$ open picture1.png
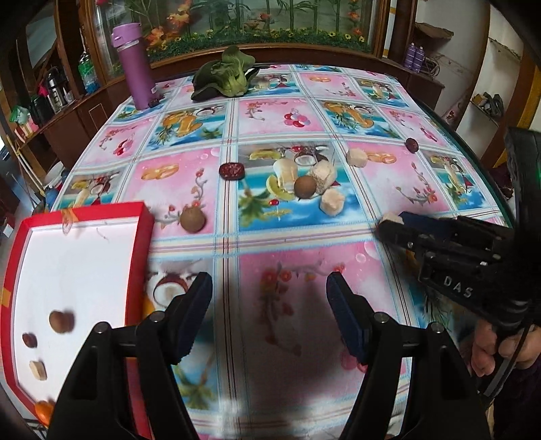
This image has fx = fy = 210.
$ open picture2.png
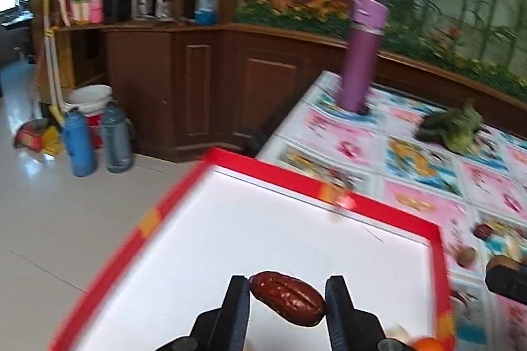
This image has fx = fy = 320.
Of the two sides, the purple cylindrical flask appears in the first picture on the left.
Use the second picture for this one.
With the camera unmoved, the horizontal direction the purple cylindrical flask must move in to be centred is left.
